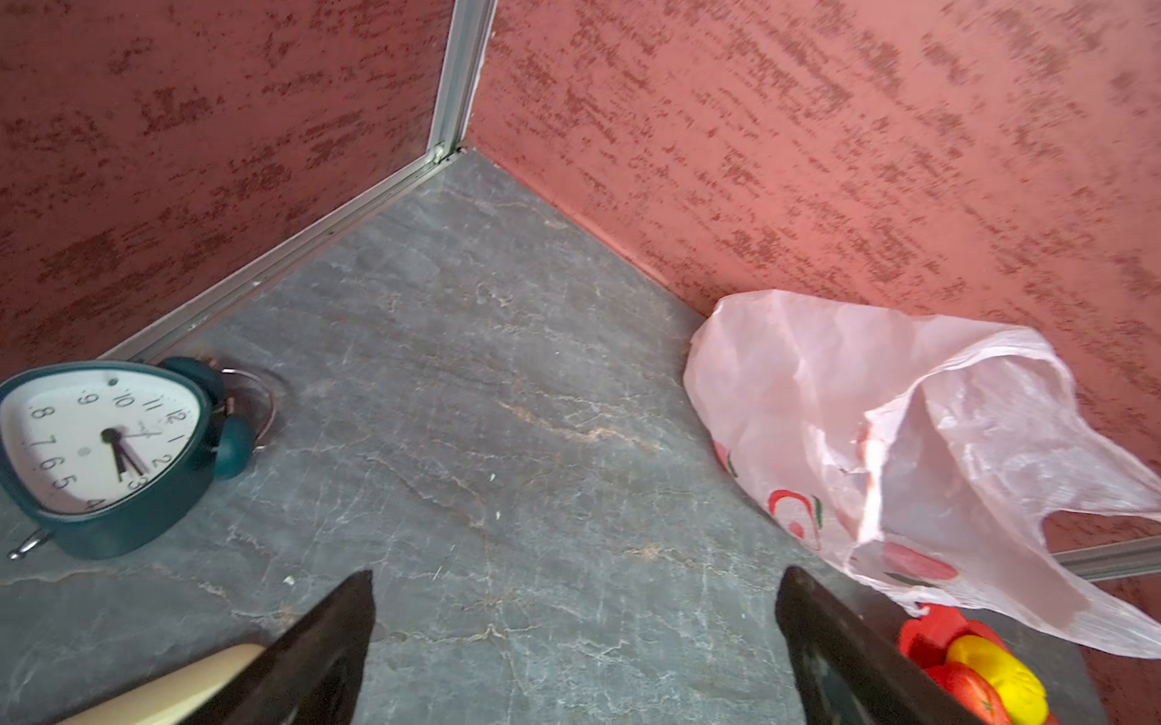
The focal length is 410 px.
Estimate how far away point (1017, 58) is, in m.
0.360
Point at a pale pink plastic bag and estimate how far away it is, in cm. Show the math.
Position in the image: (816, 411)
Edges: (904, 604), (962, 319)
Apparent size = sqrt((962 - 904)^2 + (604 - 319)^2) = 291 px
Physical size: about 24.3 cm
Depth = focal length * physical size / apparent size = 410 * 24.3 / 291 = 34.2 cm
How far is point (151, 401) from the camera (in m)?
0.223
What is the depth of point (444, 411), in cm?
35.0
